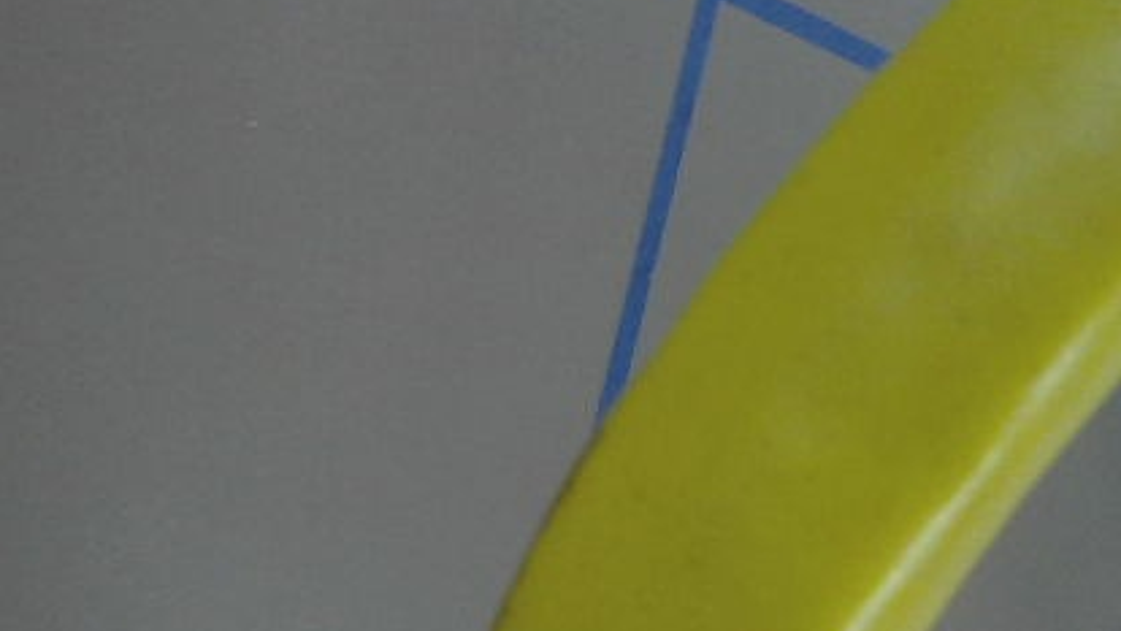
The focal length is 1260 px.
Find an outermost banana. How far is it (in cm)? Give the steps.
Position in the image: (1035, 182)
Opposite edges: (713, 274), (1034, 481)
Size in pixels = √((1034 − 713)² + (481 − 274)²) = 382 px
Physical size ≈ 3.0 cm
Depth = focal length × physical size ÷ size in pixels = 1260 × 3.0 ÷ 382 = 9.9 cm
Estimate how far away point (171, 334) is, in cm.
34.2
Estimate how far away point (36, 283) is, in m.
0.320
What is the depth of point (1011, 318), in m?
0.095
